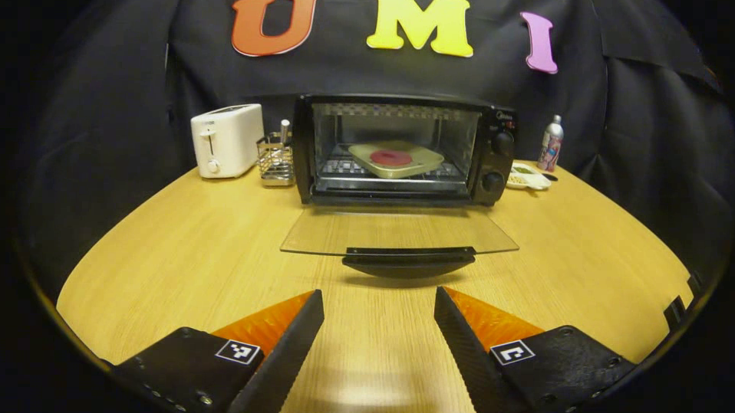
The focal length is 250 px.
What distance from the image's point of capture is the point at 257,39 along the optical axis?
1.653 ft

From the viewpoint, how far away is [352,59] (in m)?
0.56

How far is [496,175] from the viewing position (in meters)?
0.33

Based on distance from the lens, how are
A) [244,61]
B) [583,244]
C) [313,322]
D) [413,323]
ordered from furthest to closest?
[244,61] > [583,244] > [413,323] > [313,322]

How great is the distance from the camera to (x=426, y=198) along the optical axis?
0.37m

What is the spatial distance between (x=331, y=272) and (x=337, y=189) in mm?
155

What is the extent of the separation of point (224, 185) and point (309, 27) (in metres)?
0.54

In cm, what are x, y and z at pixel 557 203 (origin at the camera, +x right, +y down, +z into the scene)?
(39.0, 0.1, 39.6)

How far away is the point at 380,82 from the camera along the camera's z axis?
0.60 metres

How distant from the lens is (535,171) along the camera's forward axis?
1.643 ft

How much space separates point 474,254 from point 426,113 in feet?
0.69

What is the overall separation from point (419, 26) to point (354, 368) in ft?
2.73

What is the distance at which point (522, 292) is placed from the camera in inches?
8.79

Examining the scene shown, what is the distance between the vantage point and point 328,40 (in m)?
0.53

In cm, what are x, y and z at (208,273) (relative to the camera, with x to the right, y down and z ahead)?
(-19.2, 9.6, 24.1)

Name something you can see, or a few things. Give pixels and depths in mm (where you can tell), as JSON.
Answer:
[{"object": "dark handle", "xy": [408, 259], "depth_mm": 227}, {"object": "black electric oven", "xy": [401, 146], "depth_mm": 454}, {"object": "wire utensil holder", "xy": [276, 160]}, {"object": "spray can", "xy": [551, 142], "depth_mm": 499}, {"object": "wooden table", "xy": [202, 254], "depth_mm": 270}, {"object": "white toaster", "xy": [227, 139], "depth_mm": 414}]

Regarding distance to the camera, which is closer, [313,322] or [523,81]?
[313,322]

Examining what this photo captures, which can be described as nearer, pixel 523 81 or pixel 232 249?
pixel 232 249
